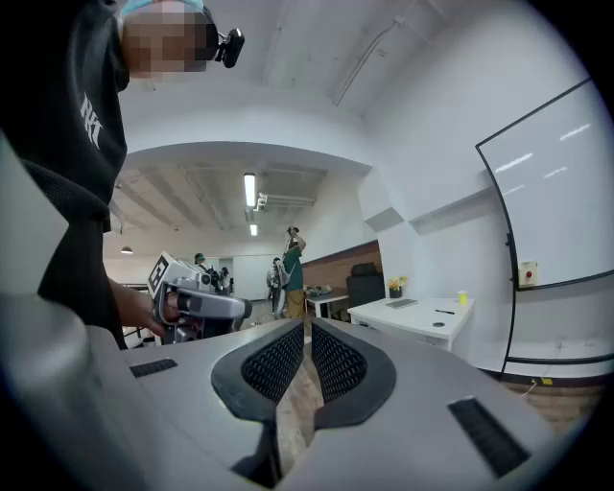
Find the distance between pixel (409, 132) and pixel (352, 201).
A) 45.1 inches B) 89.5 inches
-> A)
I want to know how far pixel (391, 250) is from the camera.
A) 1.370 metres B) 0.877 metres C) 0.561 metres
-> A)
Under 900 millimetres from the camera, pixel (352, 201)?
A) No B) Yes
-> A)
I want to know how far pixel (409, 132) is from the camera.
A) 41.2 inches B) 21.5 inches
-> A)
